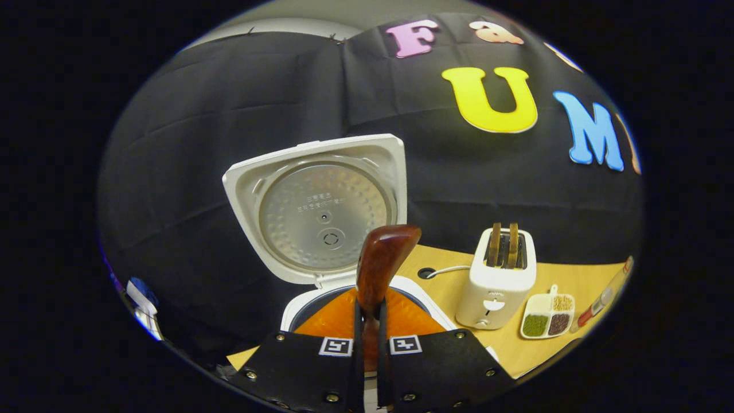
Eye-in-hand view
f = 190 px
**Next: point x=319, y=74 or point x=305, y=175, which is closer to the camera?
[A] point x=319, y=74
[B] point x=305, y=175**
B

**depth check: point x=267, y=132 vs point x=362, y=113, which is farther
[A] point x=362, y=113
[B] point x=267, y=132**
A

**closer one? point x=502, y=204 / point x=352, y=330
[A] point x=352, y=330
[B] point x=502, y=204**
A

**What's the camera depth reading for point x=425, y=159?
[A] 18.4cm
[B] 137.5cm
[C] 70.4cm
[D] 36.0cm**
C

